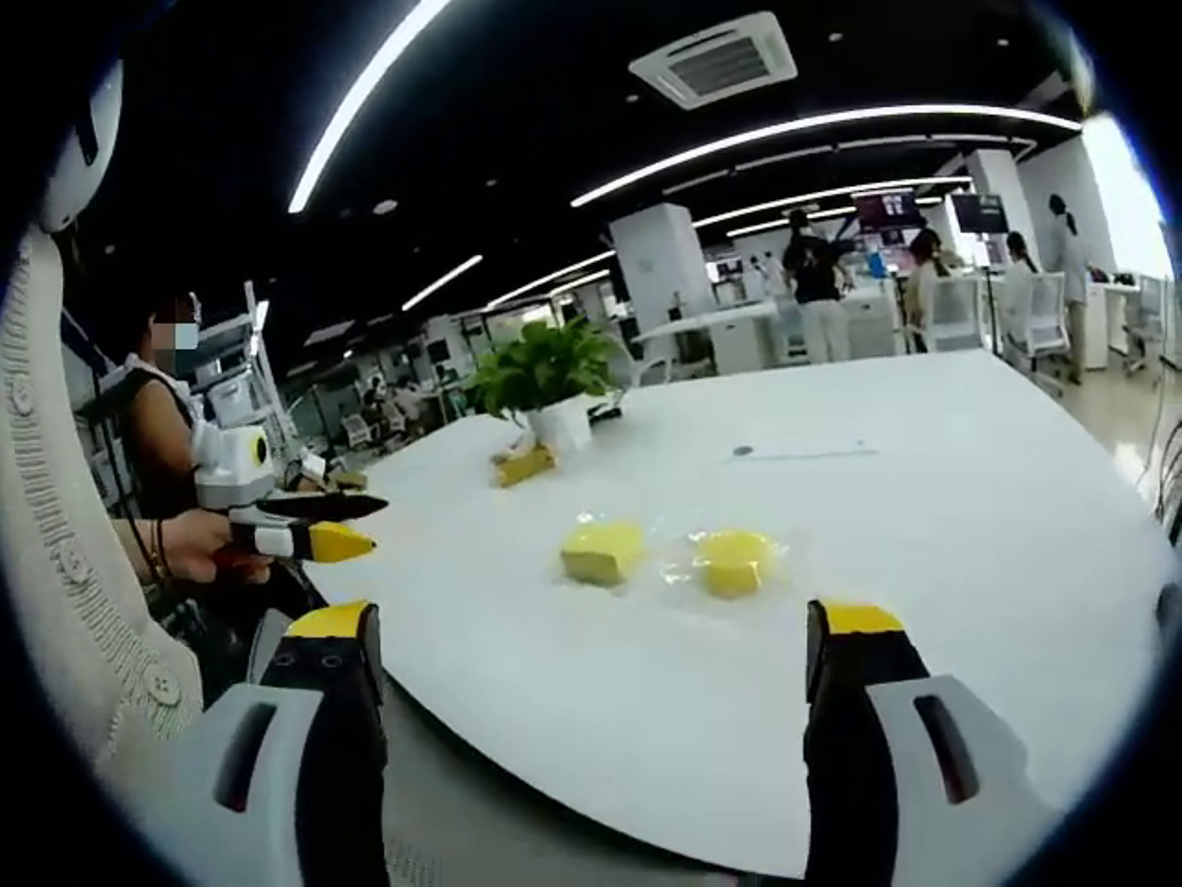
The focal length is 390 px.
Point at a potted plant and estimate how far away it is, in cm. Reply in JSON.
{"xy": [540, 377], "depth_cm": 80.3}
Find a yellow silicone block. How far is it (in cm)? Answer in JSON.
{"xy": [601, 553], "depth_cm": 43.5}
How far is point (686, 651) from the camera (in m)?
0.31
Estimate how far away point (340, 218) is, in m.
2.57
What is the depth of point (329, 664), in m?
0.07
